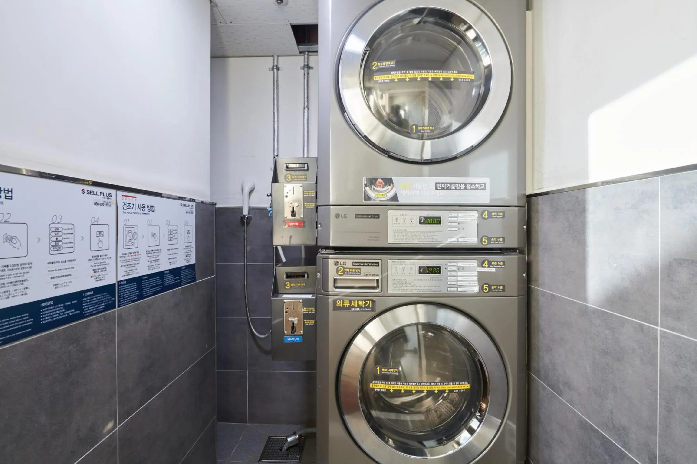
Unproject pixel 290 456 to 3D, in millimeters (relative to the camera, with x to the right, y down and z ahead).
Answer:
(-297, 1153, 1586)

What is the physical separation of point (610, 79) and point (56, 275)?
1340 millimetres

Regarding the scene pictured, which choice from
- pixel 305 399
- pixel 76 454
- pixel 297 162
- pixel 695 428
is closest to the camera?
pixel 695 428

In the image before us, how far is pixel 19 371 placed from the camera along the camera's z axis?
0.62 metres

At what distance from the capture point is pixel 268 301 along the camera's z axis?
1846 mm

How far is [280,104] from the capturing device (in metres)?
1.89

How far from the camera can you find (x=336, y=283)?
103 cm

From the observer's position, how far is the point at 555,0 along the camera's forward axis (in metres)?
0.91

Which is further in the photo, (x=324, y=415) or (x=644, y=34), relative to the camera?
(x=324, y=415)

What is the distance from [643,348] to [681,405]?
0.10 meters

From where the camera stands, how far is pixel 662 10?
57 centimetres

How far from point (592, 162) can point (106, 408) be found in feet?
4.65

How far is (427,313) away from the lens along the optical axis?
999mm

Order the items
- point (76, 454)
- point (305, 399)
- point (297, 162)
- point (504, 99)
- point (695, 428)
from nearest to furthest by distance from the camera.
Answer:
point (695, 428), point (76, 454), point (504, 99), point (297, 162), point (305, 399)

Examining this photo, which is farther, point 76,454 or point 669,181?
point 76,454

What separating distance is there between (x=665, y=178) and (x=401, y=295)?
68cm

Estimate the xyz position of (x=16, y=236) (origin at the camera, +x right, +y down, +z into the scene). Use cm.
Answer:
(-67, 1, 62)

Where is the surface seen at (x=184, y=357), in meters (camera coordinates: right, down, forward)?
(-0.65, 0.50, 1.23)

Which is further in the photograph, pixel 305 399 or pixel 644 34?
pixel 305 399

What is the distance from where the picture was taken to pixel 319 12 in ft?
3.44

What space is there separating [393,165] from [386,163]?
0.02m

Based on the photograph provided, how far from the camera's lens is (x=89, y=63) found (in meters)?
0.80

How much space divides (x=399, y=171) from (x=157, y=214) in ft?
2.75
